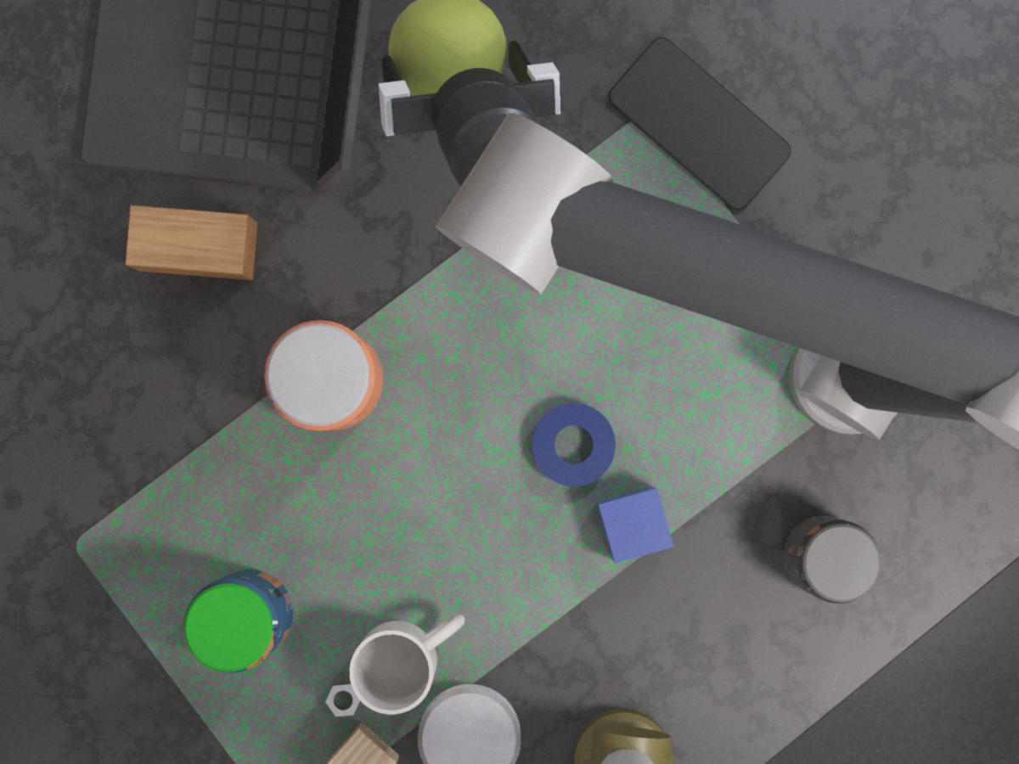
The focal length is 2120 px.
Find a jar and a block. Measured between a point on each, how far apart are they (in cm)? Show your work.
Jar: pixel (238, 620), depth ≈ 163.7 cm
Block: pixel (191, 242), depth ≈ 172.2 cm
Gap across the image ≈ 30.2 cm
Depth gap = 172.2 − 163.7 = 8.5 cm
Total distance = √(gap across the image² + depth gap²) = √(30.2² + 8.5²) = 31.4 cm
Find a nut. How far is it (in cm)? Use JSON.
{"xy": [335, 707], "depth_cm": 176.6}
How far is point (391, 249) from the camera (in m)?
1.791
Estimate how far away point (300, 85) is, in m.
1.782
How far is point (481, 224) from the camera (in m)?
1.232
